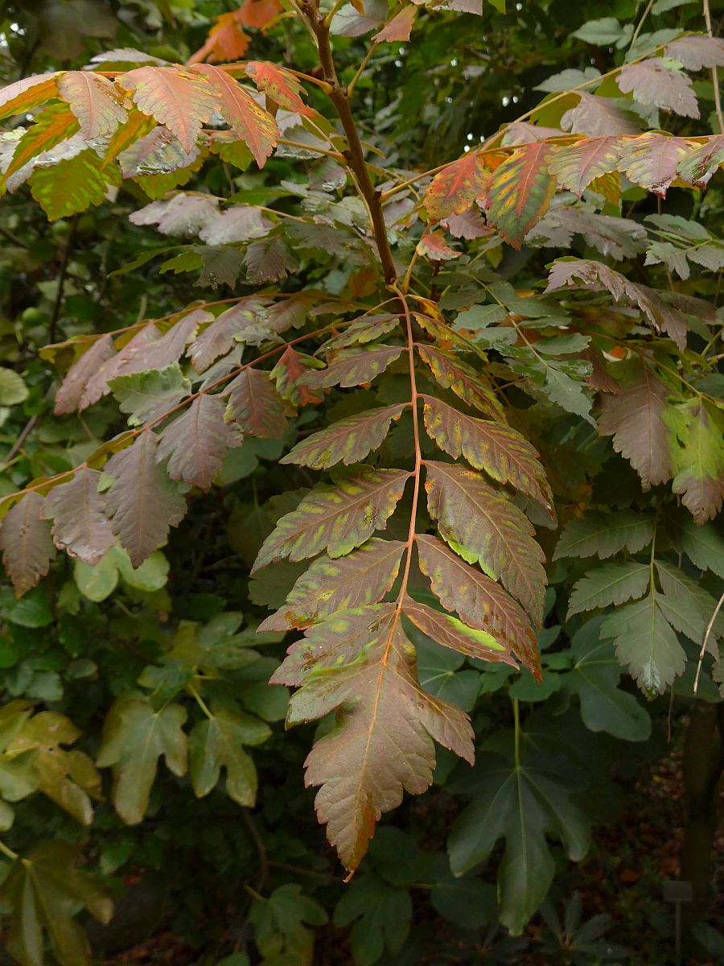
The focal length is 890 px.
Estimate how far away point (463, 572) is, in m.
0.475
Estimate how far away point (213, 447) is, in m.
0.611
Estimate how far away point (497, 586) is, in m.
0.482
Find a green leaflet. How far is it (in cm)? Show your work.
Location: (366, 721)
Opposite edges: (356, 609), (358, 863)
Size in the image = sqrt((358 - 356)^2 + (863 - 609)^2) = 254 px
Physical size ≈ 12.0 cm
Depth = focal length * physical size / size in the image = 890 * 12.0 / 254 = 42.0 cm
